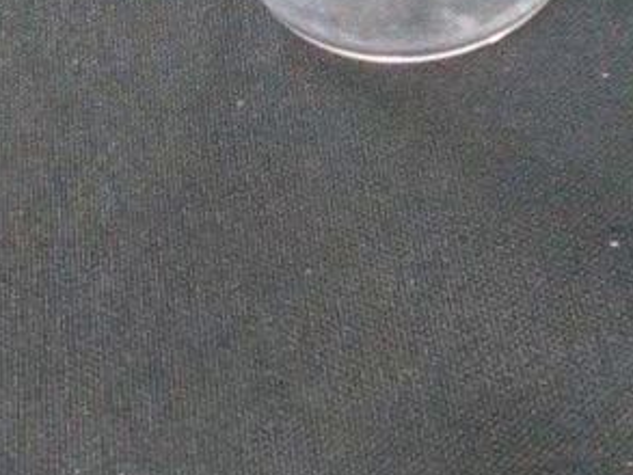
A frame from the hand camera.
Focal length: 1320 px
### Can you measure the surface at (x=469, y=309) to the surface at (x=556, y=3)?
roughly 4.7 cm

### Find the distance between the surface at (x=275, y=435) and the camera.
roughly 15.5 cm

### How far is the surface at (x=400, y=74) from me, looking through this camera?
roughly 17.9 cm

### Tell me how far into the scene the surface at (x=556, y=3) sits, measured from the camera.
roughly 18.2 cm

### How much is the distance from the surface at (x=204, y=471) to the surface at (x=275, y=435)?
roughly 0.9 cm

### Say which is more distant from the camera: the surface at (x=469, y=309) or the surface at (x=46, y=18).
the surface at (x=46, y=18)

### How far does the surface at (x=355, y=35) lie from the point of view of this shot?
roughly 17.9 cm

